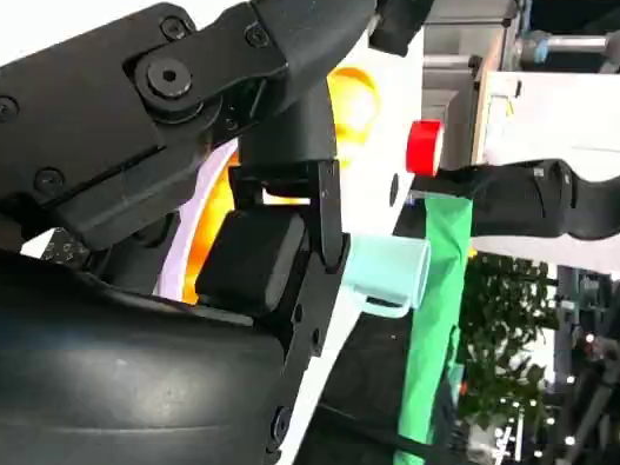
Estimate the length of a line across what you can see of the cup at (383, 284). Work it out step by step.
Physical size ≈ 9.0 cm
Endpoints: (380, 315), (390, 236)
Size in the image = √((390 - 380)² + (315 - 236)²) = 80 px
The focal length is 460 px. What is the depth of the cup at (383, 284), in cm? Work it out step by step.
Depth = focal length · physical size / size in the image = 460 · 9.0 / 80 = 51.8 cm
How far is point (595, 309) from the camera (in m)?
4.48
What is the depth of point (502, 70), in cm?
197.0
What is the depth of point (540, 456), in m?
4.80
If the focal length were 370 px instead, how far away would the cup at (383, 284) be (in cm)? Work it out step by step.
Depth = focal length · physical size / size in the image = 370 · 9.0 / 80 = 41.6 cm
